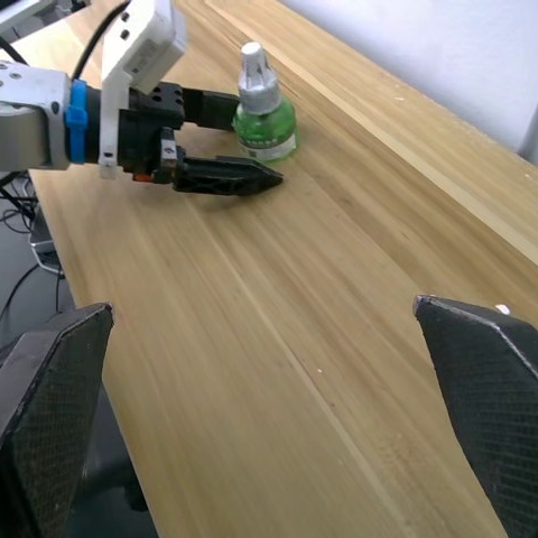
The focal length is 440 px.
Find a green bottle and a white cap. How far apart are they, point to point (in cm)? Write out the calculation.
Green bottle: pixel (265, 120), depth ≈ 29.9 cm
White cap: pixel (259, 92), depth ≈ 28.5 cm
Difference in the image plane ≈ 1.5 cm
Depth difference = 29.9 - 28.5 = 1.4 cm
Distance = √(difference in the image plane² + depth difference²) = √(1.5² + 1.4²) = 2.1 cm
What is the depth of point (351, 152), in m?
0.299
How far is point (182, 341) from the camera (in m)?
0.245
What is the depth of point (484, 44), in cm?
27.2
